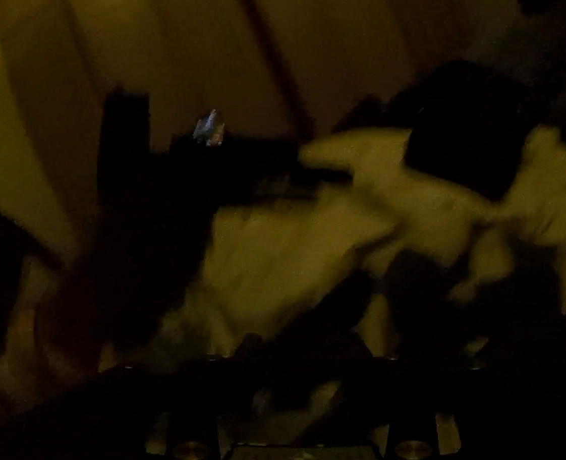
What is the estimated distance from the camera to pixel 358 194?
553mm

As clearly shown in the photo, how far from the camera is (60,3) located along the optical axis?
1.31 meters

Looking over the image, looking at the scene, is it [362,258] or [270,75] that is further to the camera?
[270,75]

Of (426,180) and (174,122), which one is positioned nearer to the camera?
(426,180)

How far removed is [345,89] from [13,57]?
1631 millimetres

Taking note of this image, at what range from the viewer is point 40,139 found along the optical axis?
1422mm

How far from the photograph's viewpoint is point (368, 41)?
1.75m

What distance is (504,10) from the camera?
1.99 metres

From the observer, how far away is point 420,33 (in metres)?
1.83

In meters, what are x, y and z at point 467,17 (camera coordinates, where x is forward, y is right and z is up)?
(2.359, 1.398, 1.684)

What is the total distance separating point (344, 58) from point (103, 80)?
3.757ft

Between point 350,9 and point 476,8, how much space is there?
1.36 m

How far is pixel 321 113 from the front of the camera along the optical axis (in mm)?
1766

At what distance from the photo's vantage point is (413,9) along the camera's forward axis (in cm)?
178.6

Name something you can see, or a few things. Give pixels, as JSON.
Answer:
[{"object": "small lit screen", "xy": [210, 128]}]

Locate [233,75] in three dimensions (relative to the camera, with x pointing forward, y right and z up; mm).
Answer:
(1616, -226, 699)

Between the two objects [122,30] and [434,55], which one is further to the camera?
[434,55]

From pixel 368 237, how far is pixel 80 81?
154.9 centimetres
